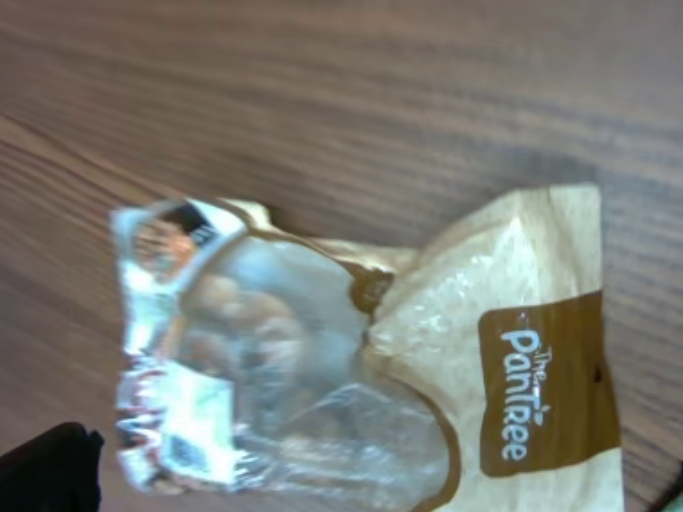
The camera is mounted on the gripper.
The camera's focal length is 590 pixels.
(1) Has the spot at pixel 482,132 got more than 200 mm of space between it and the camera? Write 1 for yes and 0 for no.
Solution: 1
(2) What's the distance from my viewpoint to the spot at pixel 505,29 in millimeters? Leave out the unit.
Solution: 251
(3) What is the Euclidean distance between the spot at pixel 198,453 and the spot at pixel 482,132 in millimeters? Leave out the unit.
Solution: 189
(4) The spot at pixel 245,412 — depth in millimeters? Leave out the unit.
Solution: 246
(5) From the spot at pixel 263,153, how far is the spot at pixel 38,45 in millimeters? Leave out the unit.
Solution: 137
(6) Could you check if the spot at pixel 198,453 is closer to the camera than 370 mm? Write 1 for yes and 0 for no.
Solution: 1
